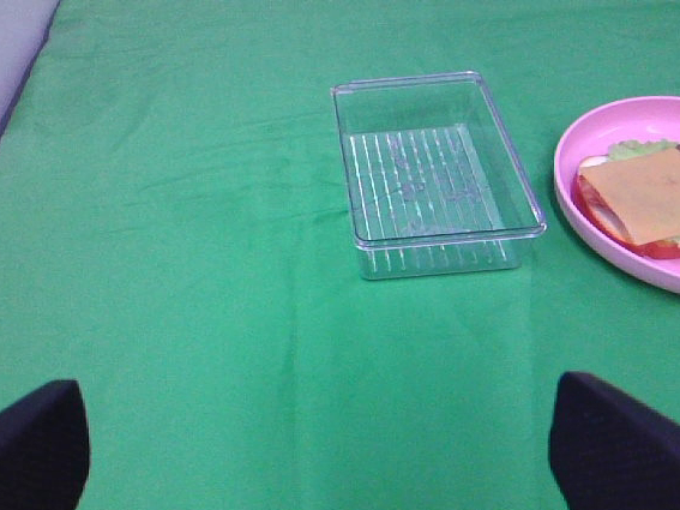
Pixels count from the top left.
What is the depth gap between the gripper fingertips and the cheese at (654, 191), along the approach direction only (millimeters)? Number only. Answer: 333
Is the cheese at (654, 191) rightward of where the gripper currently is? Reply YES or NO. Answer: YES
